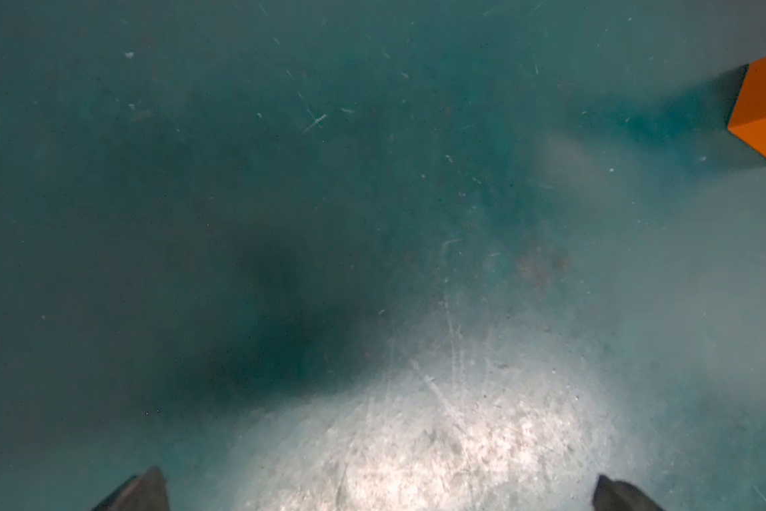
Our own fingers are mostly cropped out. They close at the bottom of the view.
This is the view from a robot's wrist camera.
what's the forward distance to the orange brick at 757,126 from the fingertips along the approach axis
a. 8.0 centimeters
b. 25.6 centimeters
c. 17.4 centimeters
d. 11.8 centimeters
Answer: d.
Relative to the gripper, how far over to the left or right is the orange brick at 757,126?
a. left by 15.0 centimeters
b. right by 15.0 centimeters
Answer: b.
